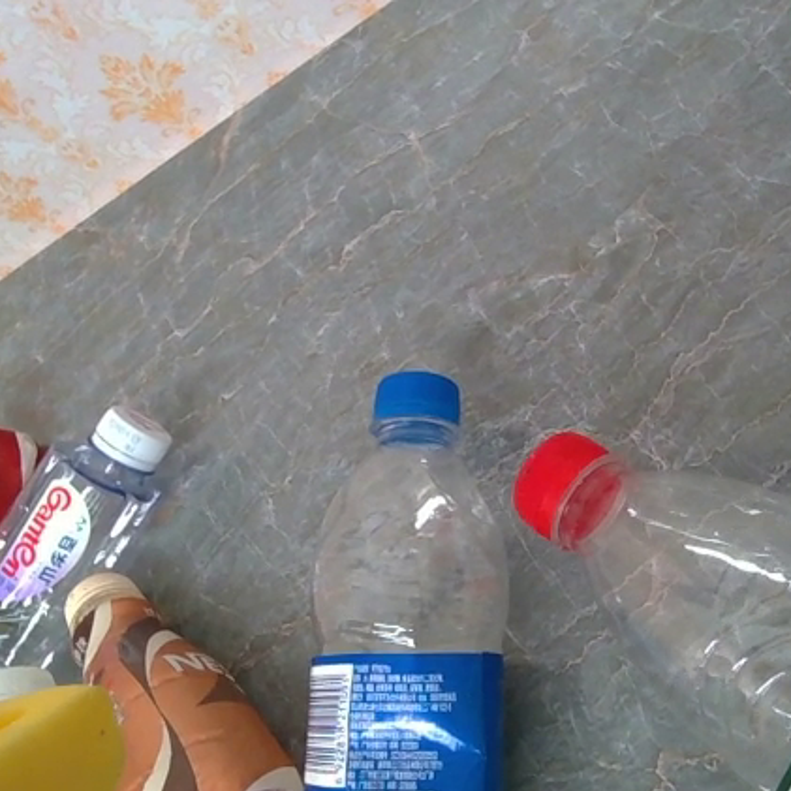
How big a vertical shift, in the end effector's frame, aims the gripper at the blue label located at column 408, row 771? 93 mm down
How far forward is the blue label located at column 408, row 771, measured from the fingertips along where the gripper points? 70 mm
Side offset from my fingertips to the blue label located at column 408, row 771? 20 mm to the left
